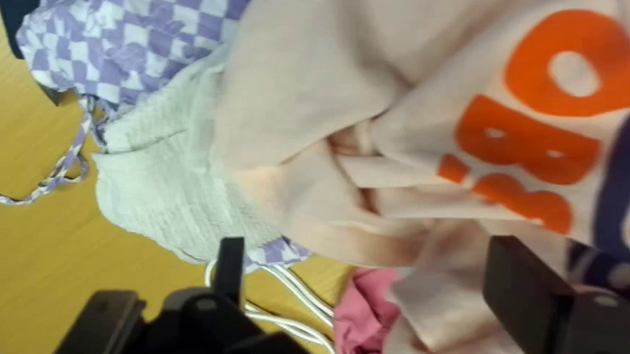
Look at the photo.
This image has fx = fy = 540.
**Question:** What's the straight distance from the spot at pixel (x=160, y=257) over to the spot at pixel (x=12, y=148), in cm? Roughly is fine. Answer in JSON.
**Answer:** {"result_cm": 17}

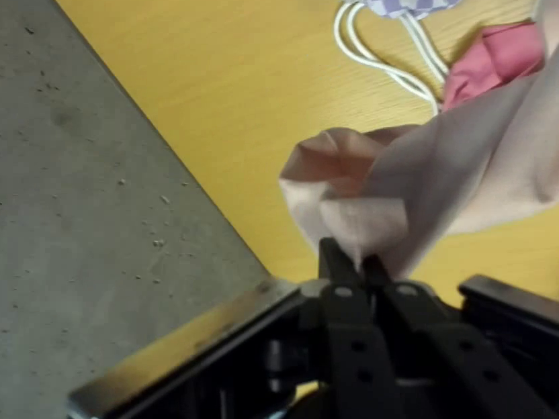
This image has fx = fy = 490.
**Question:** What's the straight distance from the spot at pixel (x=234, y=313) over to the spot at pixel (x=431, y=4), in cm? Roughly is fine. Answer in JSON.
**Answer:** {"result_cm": 43}

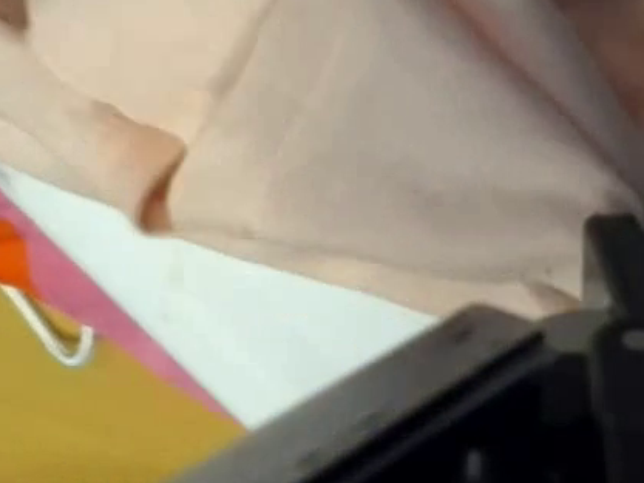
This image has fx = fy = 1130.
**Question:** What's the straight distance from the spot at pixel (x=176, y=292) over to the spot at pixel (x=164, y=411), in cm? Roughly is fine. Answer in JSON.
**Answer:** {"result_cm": 27}

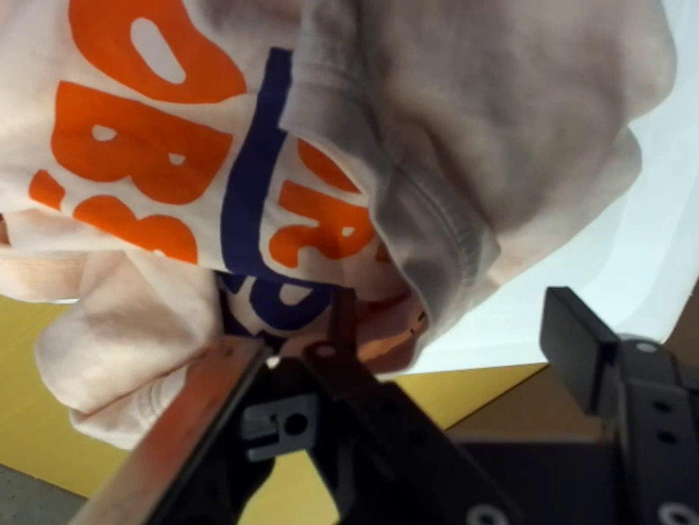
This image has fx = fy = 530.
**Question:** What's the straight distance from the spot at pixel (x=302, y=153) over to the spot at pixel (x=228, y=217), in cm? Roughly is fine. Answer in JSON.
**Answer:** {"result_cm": 3}

